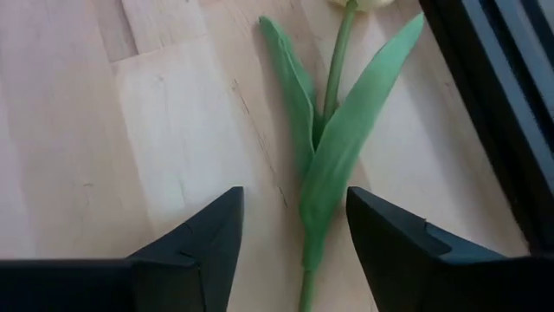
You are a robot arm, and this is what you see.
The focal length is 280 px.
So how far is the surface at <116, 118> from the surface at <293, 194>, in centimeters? 7.9 centimeters
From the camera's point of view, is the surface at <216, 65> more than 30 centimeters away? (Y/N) N
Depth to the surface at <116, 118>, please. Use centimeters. 11.6 centimeters
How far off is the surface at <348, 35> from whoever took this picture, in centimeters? 11.7 centimeters
